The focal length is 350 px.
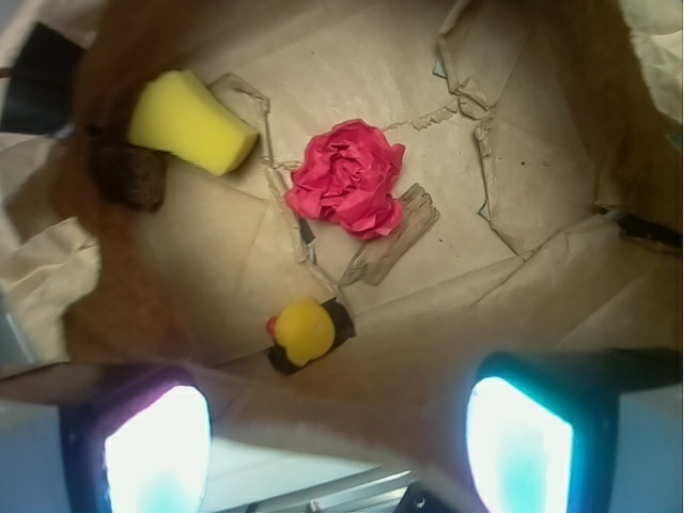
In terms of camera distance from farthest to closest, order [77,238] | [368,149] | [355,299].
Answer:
[355,299]
[368,149]
[77,238]

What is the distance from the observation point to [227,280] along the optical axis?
0.21 metres

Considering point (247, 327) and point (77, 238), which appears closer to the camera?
point (77, 238)

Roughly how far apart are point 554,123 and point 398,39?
0.10m

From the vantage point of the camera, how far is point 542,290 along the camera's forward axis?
0.18 m

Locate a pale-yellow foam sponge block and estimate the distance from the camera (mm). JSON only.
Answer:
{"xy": [191, 122], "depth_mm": 169}

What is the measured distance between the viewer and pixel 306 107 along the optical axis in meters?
0.20

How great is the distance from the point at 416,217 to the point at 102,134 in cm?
17.1

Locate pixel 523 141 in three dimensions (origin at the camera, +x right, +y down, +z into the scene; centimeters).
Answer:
(10.7, -6.4, 18.5)

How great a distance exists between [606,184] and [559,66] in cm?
6.7

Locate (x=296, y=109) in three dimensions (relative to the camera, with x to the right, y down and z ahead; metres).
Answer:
(-0.016, -0.085, 0.196)

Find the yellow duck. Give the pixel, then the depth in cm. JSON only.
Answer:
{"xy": [306, 330], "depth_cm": 19.2}

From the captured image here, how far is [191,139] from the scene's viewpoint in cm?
17.1

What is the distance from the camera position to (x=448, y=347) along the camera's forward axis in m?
0.18

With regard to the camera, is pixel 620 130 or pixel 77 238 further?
pixel 620 130

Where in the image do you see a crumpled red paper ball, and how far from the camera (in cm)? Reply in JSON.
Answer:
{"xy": [351, 177], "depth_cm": 16.2}

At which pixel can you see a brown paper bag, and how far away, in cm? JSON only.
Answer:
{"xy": [512, 159], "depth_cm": 18.7}

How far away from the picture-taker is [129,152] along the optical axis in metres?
0.18

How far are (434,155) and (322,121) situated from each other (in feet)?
0.21

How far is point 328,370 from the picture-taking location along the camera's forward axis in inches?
7.62

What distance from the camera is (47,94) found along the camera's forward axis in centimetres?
11.2
